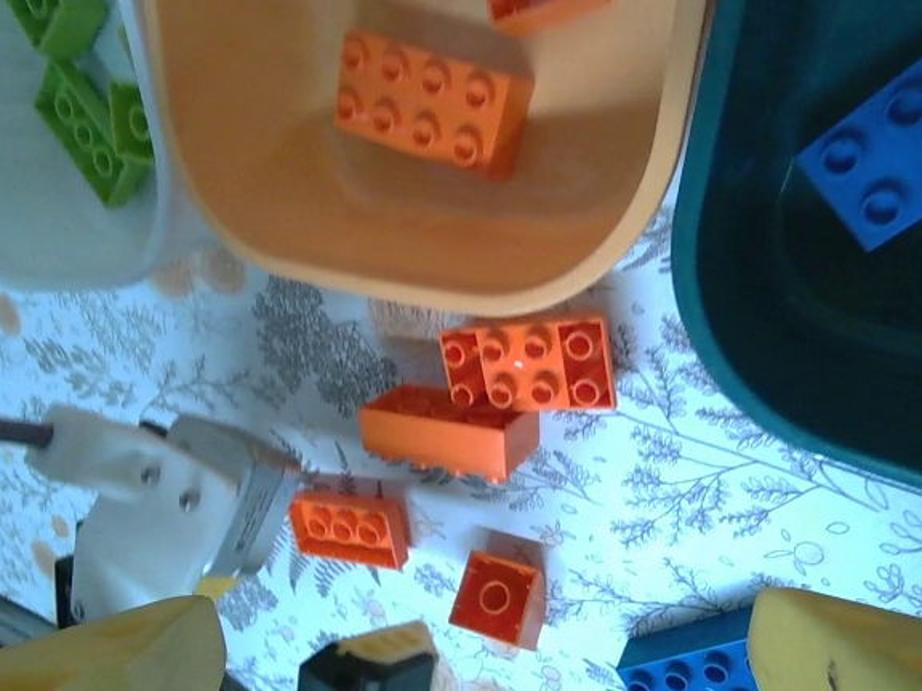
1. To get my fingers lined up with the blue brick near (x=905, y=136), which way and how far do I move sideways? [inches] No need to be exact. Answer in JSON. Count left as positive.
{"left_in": -4}
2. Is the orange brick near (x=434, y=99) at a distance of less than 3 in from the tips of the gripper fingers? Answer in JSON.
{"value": false}
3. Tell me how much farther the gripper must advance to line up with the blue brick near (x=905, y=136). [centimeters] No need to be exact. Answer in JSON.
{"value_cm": 9}
